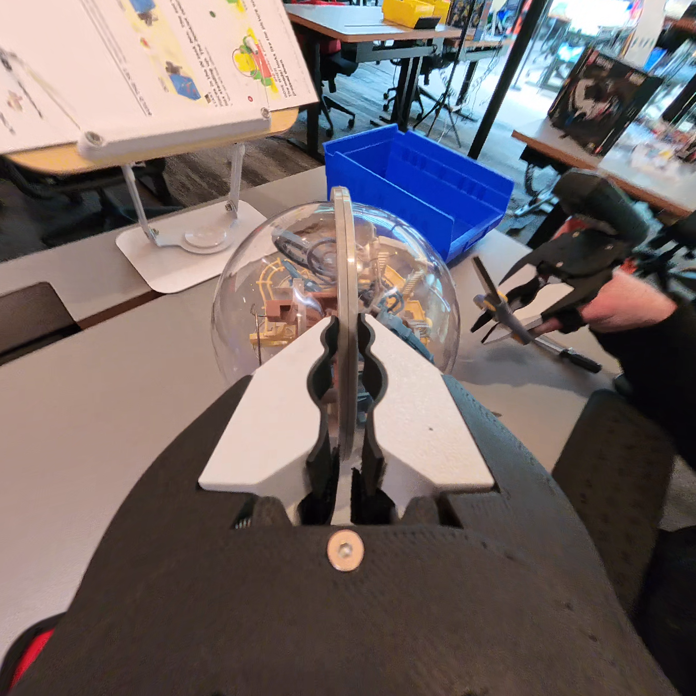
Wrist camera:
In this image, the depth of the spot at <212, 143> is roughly 0.353 metres.
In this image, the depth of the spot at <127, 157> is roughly 0.305 metres.
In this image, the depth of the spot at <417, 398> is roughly 0.085 metres.
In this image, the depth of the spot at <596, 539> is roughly 0.277 metres.
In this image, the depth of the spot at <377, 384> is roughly 0.098 metres.
